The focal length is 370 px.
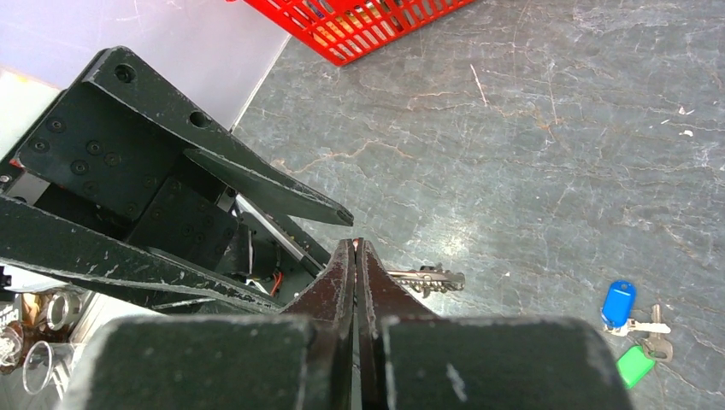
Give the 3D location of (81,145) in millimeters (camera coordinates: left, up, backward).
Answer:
(115, 25, -151)

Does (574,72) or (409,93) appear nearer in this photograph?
(574,72)

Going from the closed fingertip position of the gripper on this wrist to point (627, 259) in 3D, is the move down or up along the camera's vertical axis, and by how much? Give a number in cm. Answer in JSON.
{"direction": "down", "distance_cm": 3.8}

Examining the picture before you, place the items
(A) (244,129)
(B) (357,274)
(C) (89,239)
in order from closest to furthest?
(B) (357,274) < (C) (89,239) < (A) (244,129)

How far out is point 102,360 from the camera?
3.2cm

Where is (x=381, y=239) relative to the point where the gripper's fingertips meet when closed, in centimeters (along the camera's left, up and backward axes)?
(-3.1, -2.9, -36.0)

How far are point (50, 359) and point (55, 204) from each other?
0.731 metres

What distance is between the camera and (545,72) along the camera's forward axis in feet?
1.494

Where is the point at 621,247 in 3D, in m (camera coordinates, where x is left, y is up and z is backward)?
(-0.273, -0.043, -0.381)

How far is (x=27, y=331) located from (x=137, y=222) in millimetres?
876

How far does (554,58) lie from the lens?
454 mm

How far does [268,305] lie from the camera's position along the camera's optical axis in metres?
0.151

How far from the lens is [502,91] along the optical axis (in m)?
0.475

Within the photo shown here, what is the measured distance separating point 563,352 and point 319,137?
584 mm

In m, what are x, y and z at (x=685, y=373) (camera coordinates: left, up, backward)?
(-0.301, -0.156, -0.340)

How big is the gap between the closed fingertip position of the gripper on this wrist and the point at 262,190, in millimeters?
58

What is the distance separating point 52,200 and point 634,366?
469 mm

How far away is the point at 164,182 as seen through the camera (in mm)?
178

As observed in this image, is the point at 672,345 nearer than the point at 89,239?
No

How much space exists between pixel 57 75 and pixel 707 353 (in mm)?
832

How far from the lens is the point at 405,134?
52.6 cm

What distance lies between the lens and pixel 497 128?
1.535 feet

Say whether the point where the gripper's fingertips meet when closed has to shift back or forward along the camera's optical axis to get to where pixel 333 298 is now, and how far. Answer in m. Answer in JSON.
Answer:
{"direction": "back", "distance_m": 0.061}

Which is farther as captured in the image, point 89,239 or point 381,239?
point 381,239

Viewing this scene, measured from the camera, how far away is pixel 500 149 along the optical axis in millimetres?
461

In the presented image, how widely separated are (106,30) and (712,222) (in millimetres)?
779

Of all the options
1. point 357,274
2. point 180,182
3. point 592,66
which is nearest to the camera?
point 357,274
